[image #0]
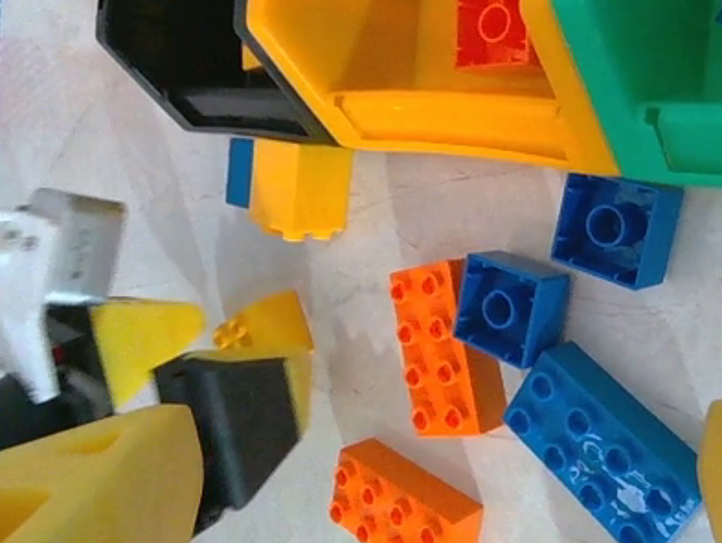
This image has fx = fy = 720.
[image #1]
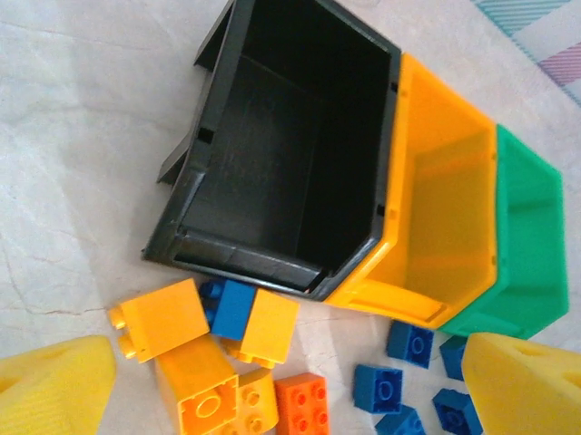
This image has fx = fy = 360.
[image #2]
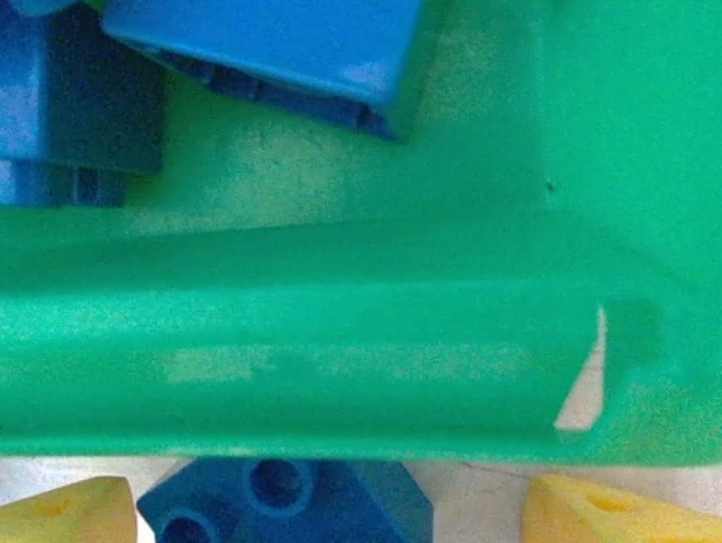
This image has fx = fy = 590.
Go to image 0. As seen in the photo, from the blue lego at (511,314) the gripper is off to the left.
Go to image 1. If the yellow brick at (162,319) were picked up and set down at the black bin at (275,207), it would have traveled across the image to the right.
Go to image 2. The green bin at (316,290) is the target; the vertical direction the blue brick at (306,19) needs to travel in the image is down.
